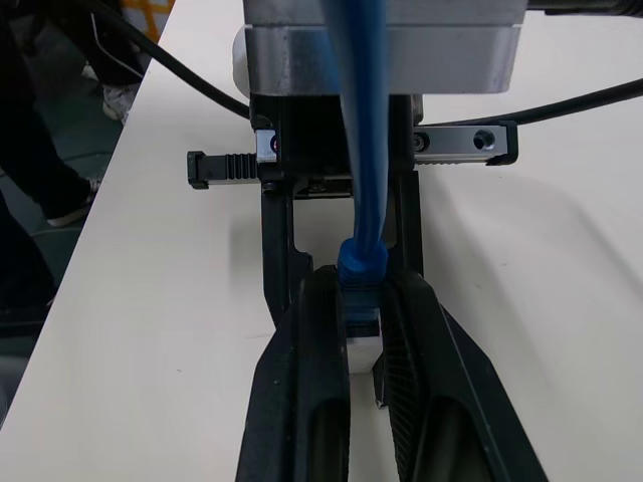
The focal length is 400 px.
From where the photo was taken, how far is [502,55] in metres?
0.075

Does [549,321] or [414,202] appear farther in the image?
[549,321]

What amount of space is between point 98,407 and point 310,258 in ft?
0.345

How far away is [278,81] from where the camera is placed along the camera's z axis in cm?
7.7

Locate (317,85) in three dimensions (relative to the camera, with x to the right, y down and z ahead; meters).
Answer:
(0.000, -0.030, 0.076)

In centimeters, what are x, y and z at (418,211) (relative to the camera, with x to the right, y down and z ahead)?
(3.2, -1.0, 12.3)

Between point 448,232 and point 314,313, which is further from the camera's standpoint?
point 448,232

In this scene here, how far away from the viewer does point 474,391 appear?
0.061 metres

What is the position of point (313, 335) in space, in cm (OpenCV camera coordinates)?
(0.0, 1.6, 6.9)

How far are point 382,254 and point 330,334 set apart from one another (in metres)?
0.025

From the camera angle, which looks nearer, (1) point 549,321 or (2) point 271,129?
(2) point 271,129

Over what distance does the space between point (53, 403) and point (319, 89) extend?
160mm

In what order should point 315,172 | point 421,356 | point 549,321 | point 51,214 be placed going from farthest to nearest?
point 51,214
point 549,321
point 315,172
point 421,356

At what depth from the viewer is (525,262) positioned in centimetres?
19.0

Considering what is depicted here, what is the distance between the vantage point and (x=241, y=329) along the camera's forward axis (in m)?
0.171

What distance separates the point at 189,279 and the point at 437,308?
0.136 meters

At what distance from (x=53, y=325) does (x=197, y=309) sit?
0.065 meters

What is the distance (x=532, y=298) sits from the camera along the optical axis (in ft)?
0.588

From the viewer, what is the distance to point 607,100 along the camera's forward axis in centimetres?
13.7

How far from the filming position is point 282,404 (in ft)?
0.197

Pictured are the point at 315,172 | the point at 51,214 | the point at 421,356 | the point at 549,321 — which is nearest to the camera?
the point at 421,356

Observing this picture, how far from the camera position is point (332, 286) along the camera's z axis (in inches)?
3.23

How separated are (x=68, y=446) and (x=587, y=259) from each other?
0.237m
